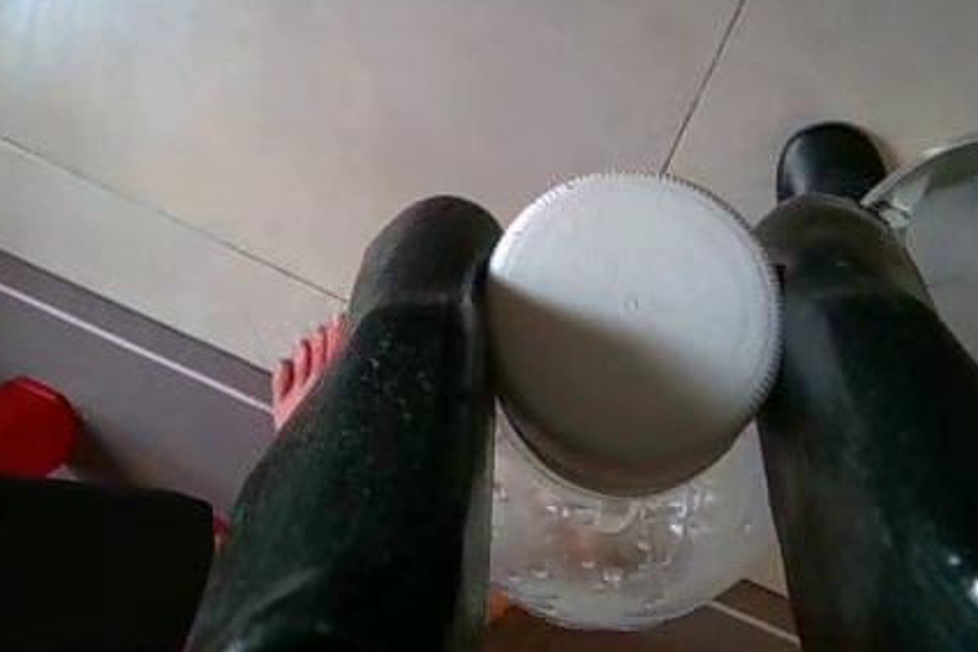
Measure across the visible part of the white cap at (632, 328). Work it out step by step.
Actual size ~ 2.8 cm
Endpoints: (632, 174), (632, 493)
Apparent size = 493 - 174 = 319 px
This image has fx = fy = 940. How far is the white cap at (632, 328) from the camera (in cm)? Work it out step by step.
Depth = focal length * actual size / apparent size = 940 * 2.8 / 319 = 8.3 cm
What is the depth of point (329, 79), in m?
0.671
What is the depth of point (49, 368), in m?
0.774
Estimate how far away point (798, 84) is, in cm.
60.5
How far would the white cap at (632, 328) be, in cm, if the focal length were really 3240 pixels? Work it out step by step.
Depth = focal length * actual size / apparent size = 3240 * 2.8 / 319 = 28.4 cm
